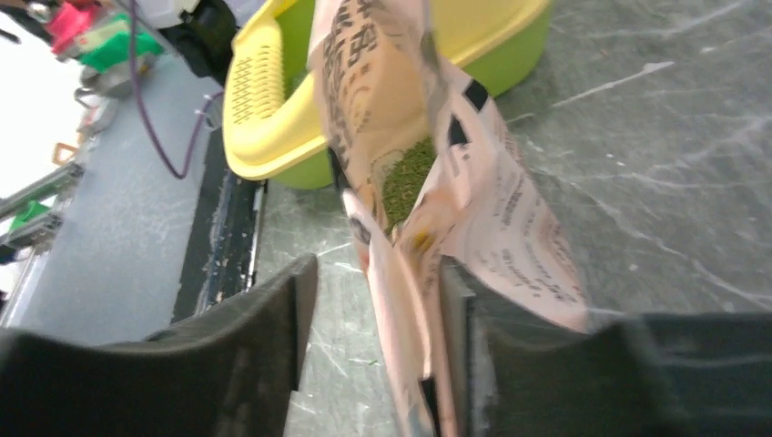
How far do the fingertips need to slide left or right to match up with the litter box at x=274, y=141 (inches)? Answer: left by 4.1 inches
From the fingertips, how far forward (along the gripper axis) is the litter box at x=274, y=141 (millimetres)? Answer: 201 millimetres
